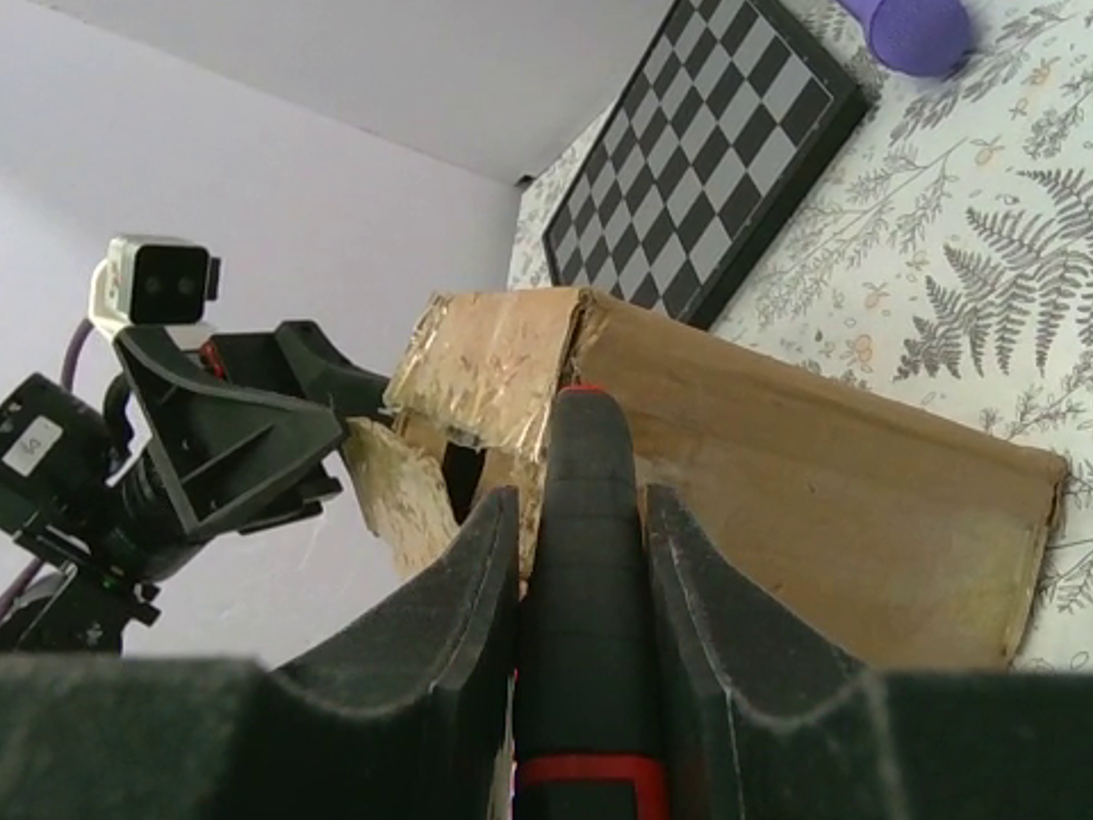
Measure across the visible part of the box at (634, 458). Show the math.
Actual size ~ 26.5 cm
Endpoints: (397, 413), (1045, 537)
Size in pixels = sqrt((1045 - 397)**2 + (537 - 413)**2) = 660 px
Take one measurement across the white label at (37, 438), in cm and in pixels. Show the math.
Actual size ~ 2.6 cm
Endpoints: (14, 468), (51, 422)
Size in pixels = sqrt((51 - 14)**2 + (468 - 422)**2) = 59 px
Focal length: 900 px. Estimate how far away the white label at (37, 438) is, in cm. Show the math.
Depth = focal length * actual size / size in pixels = 900 * 2.6 / 59 = 39.7 cm
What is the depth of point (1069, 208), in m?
0.38
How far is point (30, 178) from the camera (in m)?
0.84
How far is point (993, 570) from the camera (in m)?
0.33
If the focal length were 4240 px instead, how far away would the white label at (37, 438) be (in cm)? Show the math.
Depth = focal length * actual size / size in pixels = 4240 * 2.6 / 59 = 186.8 cm
